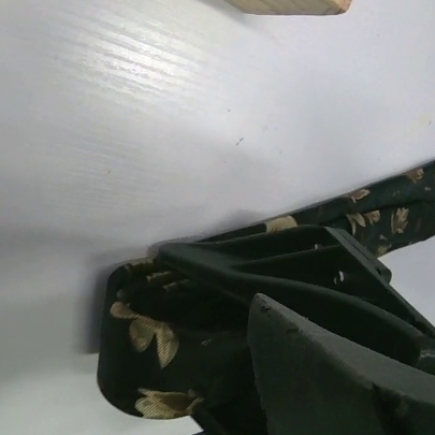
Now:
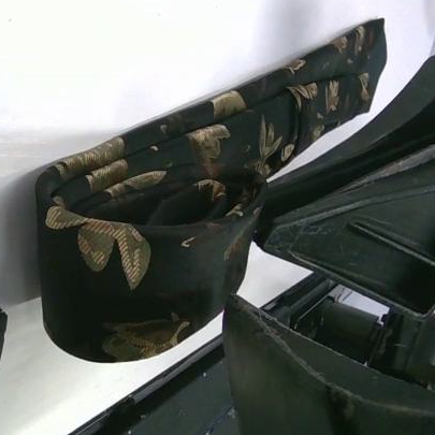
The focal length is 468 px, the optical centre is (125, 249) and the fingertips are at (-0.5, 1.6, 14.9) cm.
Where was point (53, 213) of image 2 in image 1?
[115, 307]
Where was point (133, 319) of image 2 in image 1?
[160, 389]
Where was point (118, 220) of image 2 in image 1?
[160, 319]
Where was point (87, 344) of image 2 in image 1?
[125, 400]
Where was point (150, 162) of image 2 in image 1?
[200, 270]
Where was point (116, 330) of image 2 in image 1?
[147, 394]
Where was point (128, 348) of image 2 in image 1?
[153, 409]
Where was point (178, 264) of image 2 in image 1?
[198, 357]
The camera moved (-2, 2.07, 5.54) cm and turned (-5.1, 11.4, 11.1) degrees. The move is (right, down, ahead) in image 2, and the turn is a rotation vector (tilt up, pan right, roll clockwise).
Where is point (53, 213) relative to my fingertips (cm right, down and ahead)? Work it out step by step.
Match in image 1: (115, 307)
Lens distortion: small
Without the rotation = (115, 307) rotated by (5.1, -11.4, -11.1) degrees = (29, 276)
Disparity in y = 276 - 213 = 63 px
Pixels from centre = 276 - 249 = 27 px
Depth = (focal length · move down - pixels from centre · move ahead) / disparity = (468 · 2.07 - 27 · 5.54) / 63 = (968.76 - 149.58) / 63 = 819.18 / 63 = 13.0 cm
Right of the camera = (x - centre x) · depth / focal length = (53 - 125) · 13.0 / 468 = -2.0 cm
Down from the camera = (y - centre y) · depth / focal length = (213 - 249) · 13.0 / 468 = -1.0 cm
Offset = (right, down, depth) - fingertips = (-2.0, -1.0, 13.0) - (-0.5, 1.6, 14.9) = (-1.5, -2.6, -1.9) cm
Would the fingertips close on that exact spot? no
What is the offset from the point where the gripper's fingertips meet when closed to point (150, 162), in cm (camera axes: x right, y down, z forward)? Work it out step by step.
Match in image 1: (200, 270)
Lens distortion: small
Without the rotation = (200, 270) rotated by (5.1, -11.4, -11.1) degrees = (105, 223)
Disparity in y = 223 - 162 = 61 px
Pixels from centre = 223 - 249 = -26 px
Depth = (focal length · move down - pixels from centre · move ahead) / disparity = (468 · 2.07 - (-26) · 5.54) / 61 = (968.76 - (-144.04)) / 61 = 1112.8 / 61 = 18.2 cm
Right of the camera = (x - centre x) · depth / focal length = (150 - 125) · 18.2 / 468 = 1.0 cm
Down from the camera = (y - centre y) · depth / focal length = (162 - 249) · 18.2 / 468 = -3.4 cm
Offset = (right, down, depth) - fingertips = (1.0, -3.4, 18.2) - (-0.5, 1.6, 14.9) = (1.5, -5.0, 3.3) cm
Would the fingertips close on that exact spot? no
